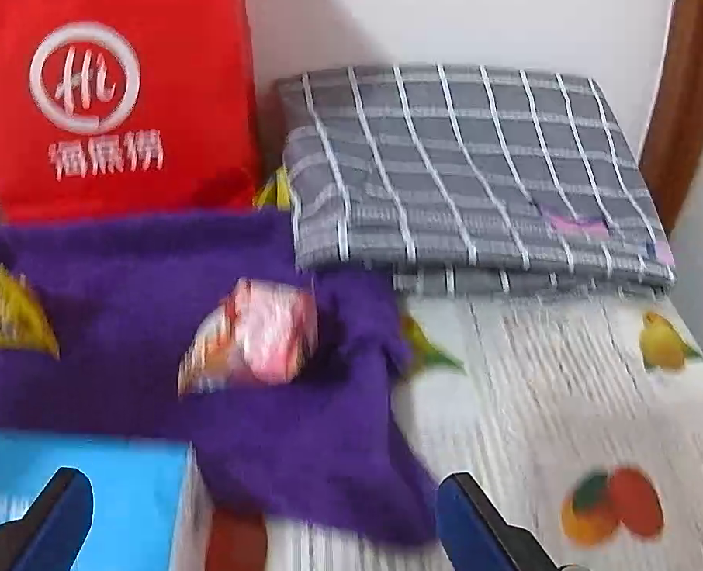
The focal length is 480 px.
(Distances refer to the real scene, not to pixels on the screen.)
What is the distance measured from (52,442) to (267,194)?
254 millimetres

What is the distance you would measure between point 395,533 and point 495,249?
19.3 centimetres

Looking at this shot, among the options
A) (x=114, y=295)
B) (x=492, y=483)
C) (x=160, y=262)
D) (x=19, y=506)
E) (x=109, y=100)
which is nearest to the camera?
(x=19, y=506)

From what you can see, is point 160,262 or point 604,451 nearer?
point 604,451

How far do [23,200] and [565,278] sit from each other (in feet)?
1.456

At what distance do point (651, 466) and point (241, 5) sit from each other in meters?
0.405

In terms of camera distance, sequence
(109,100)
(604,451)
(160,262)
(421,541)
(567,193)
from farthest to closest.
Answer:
(567,193) > (160,262) > (109,100) > (604,451) > (421,541)

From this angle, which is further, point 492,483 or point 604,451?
point 604,451

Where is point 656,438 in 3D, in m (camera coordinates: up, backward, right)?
(-0.095, -0.272, 0.218)

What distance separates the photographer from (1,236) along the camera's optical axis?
33.0 cm

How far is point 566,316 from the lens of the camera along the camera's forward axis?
13.70 inches

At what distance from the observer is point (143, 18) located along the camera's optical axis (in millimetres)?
257

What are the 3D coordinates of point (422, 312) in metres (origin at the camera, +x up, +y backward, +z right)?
(-0.018, -0.334, 0.050)

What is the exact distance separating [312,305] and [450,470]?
0.407ft

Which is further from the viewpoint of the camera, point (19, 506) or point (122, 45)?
point (122, 45)

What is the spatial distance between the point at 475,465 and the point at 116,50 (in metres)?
0.346

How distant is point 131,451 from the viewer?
0.592 ft

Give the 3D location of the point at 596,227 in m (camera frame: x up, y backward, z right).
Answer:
(0.054, -0.368, 0.210)

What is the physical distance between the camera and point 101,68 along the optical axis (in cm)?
27.3

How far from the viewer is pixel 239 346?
25.0cm

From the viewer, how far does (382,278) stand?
0.316 m

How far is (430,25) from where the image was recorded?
408 mm

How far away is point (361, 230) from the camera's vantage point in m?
0.304
